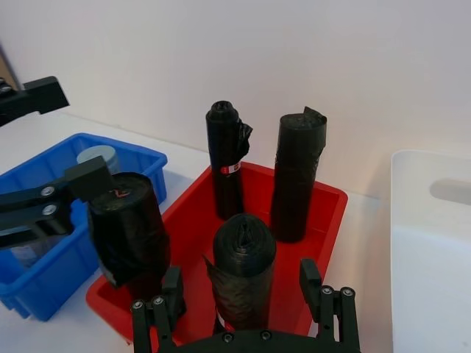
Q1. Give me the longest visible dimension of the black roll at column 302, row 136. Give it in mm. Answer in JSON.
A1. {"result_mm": 163}

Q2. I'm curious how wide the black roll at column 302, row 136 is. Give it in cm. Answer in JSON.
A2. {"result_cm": 4.4}

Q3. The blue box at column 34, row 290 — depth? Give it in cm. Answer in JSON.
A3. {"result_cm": 27.1}

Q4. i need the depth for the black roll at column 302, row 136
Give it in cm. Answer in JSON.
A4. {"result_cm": 27.8}

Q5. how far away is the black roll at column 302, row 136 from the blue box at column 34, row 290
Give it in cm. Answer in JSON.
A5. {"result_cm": 29.3}

